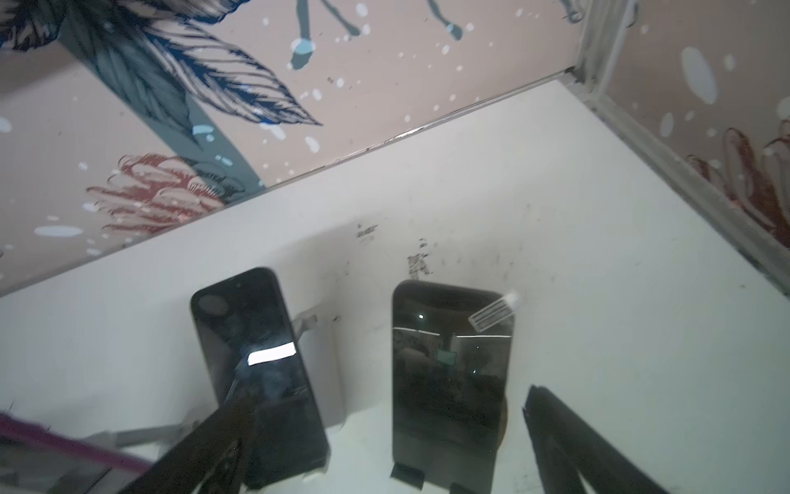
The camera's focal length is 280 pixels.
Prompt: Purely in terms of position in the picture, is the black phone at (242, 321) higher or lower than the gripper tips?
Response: The black phone at (242, 321) is higher in the picture.

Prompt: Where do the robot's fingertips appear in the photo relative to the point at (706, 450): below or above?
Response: In the photo, the robot's fingertips are above the point at (706, 450).

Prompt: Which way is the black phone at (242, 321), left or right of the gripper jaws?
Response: Left, no doubt.

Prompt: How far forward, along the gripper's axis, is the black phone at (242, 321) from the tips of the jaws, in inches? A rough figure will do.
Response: Around 4 inches forward.

